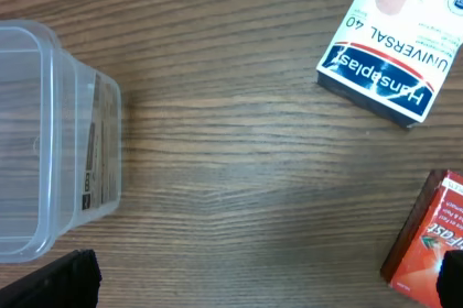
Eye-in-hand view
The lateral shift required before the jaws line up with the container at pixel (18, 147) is 0.208 m left.
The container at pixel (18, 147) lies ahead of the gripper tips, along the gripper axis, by 0.195 m.
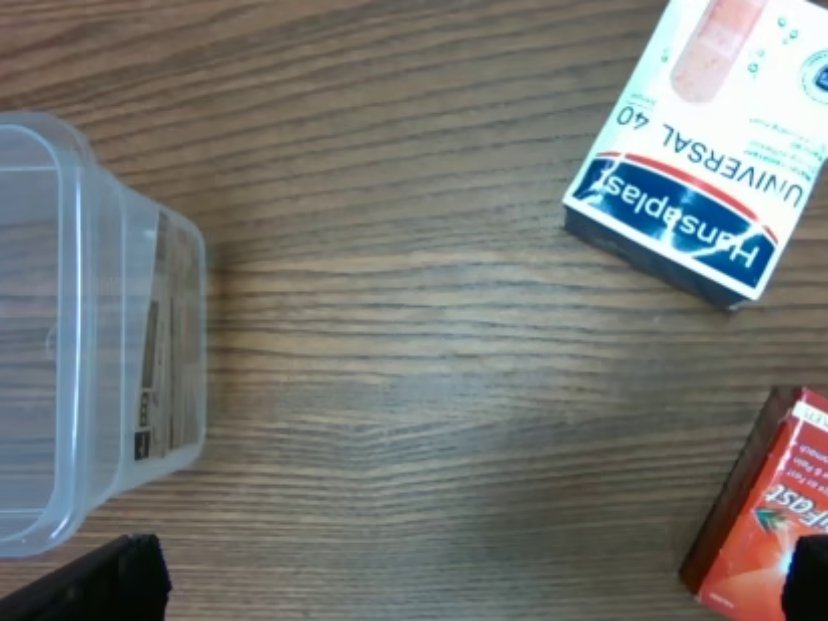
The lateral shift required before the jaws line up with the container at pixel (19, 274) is 0.209 m left.
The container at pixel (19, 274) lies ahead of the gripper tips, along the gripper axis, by 0.211 m.
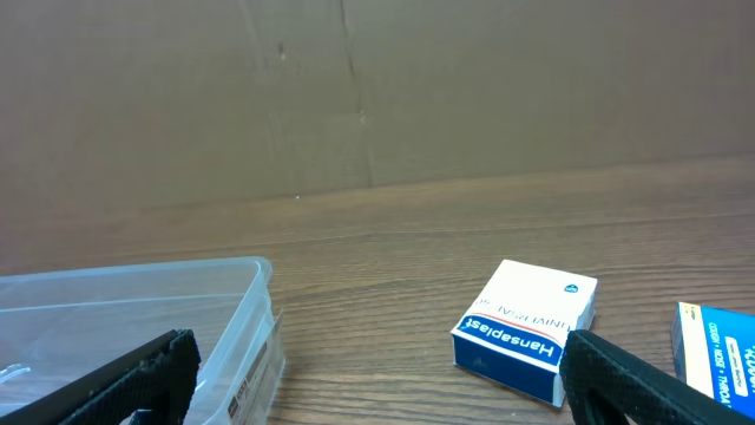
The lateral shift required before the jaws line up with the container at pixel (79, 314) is 0.265 m left.
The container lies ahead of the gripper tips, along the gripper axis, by 0.196 m.
